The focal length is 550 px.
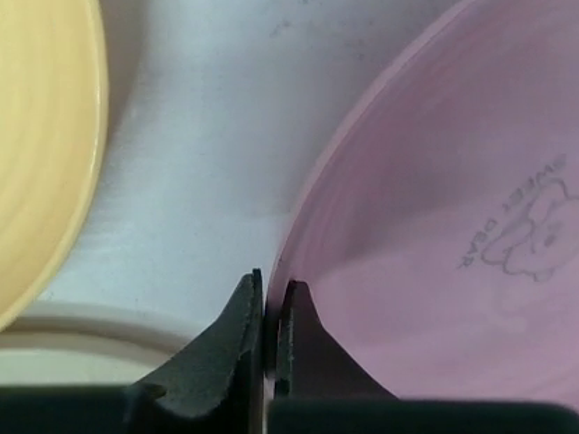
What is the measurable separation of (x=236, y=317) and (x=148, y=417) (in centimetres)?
7.3

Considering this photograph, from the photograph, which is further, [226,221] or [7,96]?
[226,221]

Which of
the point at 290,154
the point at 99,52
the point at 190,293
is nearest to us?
the point at 99,52

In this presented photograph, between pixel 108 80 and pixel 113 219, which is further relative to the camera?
pixel 113 219

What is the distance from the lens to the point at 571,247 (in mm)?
182

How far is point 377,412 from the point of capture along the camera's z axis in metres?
0.033

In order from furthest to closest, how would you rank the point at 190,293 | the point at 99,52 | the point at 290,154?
the point at 190,293 → the point at 290,154 → the point at 99,52

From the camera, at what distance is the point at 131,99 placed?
0.466 ft

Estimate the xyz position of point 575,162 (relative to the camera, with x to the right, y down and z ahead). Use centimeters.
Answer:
(8.6, -1.6, 16.2)

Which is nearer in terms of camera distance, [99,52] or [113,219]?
[99,52]

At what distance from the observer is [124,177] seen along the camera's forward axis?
0.154 m

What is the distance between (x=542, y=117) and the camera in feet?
0.495

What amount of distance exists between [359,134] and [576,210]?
0.084m

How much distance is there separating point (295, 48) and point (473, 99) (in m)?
0.049

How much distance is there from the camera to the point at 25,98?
136mm

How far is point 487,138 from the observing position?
0.152 meters

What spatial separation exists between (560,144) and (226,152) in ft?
0.317

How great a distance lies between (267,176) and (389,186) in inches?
1.39

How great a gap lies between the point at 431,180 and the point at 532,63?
4.0 cm

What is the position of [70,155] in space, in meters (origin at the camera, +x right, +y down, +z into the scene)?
(-0.054, -0.015, 0.135)

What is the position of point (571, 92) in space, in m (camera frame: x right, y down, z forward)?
(0.077, -0.034, 0.147)

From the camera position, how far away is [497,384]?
8.35 inches

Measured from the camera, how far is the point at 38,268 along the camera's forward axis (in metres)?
0.143
